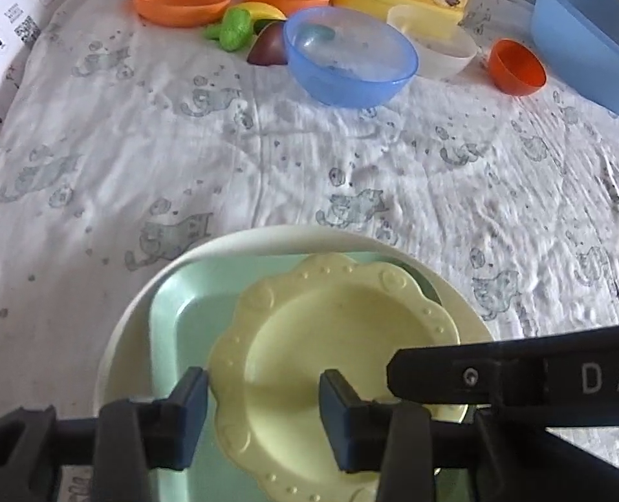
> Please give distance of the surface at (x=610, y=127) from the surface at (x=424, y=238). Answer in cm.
The distance is about 38.6 cm.
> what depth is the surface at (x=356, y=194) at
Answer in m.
Roughly 0.303 m.
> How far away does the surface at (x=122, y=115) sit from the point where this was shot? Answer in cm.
Roughly 30.3 cm from the viewpoint.
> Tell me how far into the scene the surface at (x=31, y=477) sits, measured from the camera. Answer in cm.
Depth: 6.1 cm.
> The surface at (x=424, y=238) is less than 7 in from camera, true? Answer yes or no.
No
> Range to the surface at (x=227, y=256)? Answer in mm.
Roughly 230 mm from the viewpoint.
